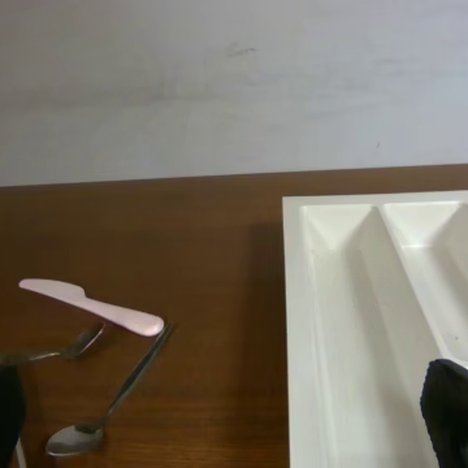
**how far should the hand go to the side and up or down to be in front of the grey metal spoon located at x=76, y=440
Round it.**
4 inches left, then 6 inches down

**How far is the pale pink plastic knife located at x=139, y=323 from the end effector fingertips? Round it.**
11 inches

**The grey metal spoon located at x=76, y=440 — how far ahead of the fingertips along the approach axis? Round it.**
4 inches

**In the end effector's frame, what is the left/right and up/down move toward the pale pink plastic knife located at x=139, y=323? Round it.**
3 inches left, then 6 inches down

